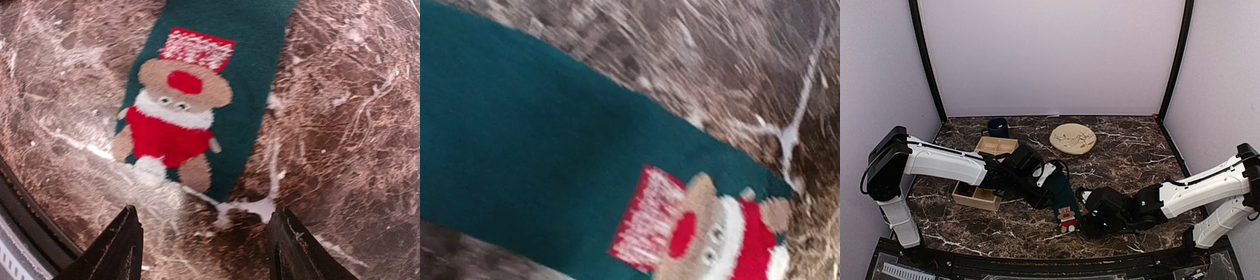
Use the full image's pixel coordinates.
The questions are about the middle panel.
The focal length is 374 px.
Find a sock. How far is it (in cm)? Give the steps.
Position in the image: (457, 133)
Endpoints: (492, 243), (577, 61)
Size in pixels = sqrt((577 - 492)^2 + (243 - 61)^2) = 201 px
Real size ≈ 7.8 cm
Depth = focal length * real size / size in pixels = 374 * 7.8 / 201 = 14.5 cm
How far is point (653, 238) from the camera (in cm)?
14.4
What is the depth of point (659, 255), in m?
0.144
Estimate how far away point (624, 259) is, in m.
0.141
